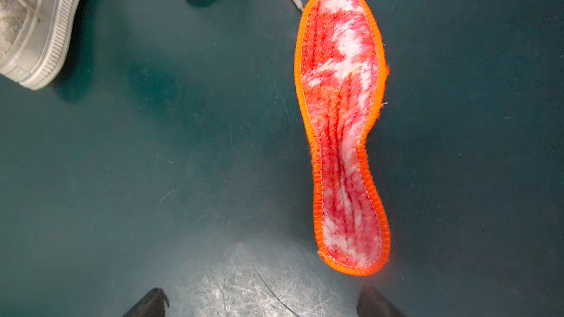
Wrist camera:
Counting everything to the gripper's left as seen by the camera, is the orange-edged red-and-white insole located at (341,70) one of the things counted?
No.
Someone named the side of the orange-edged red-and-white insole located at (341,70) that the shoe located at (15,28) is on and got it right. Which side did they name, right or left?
Left.
